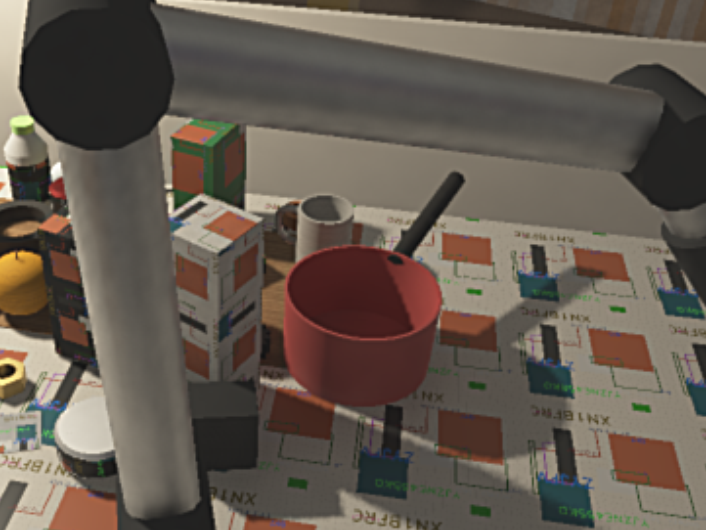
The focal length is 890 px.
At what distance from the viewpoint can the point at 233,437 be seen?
0.838 metres

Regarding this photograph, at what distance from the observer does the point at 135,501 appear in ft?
1.977

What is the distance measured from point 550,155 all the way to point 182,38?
0.247 meters

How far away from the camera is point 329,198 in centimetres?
114.2

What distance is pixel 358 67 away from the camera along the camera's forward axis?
0.478m

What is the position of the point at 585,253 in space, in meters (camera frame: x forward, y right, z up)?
(1.235, 0.313, 0.016)

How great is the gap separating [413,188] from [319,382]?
681 mm

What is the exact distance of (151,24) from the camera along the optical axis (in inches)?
16.08

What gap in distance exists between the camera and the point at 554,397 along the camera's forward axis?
3.260 ft

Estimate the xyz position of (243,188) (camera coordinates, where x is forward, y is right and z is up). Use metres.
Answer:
(1.199, -0.149, 0.104)

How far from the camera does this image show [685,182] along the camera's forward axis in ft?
1.967

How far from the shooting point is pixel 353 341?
35.23 inches

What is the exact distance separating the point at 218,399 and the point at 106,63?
0.491 metres

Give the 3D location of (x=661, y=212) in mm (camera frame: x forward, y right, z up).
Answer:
(643, 214, 37)

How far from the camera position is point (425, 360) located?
96.5 centimetres

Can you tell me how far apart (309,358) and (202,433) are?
155mm
